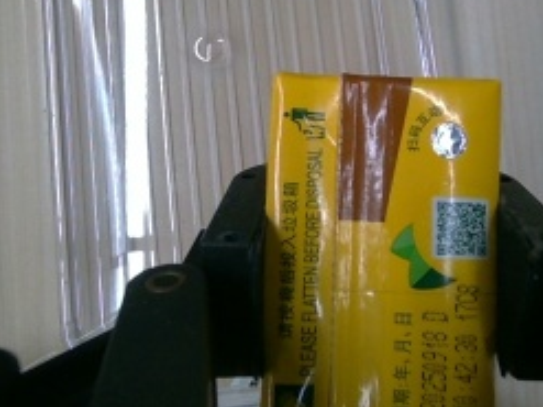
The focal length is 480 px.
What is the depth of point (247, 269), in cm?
7.0
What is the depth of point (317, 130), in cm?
7.6
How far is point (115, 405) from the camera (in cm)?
4.6
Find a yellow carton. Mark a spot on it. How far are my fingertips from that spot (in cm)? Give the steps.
Where the fingertips would meet: pixel (360, 192), depth ≈ 11.2 cm
Yellow carton: pixel (405, 199), depth ≈ 7.2 cm
Forward = object depth - fingertip depth = 7.2 - 11.2 = -4.0 cm
Right of the fingertips ≈ 0.4 cm
Down from the fingertips ≈ -0.1 cm
Distance = sqrt(forward^2 + right^2 + down^2) = sqrt((-4.0)^2 + 0.4^2 + (-0.1)^2) = 4.0 cm
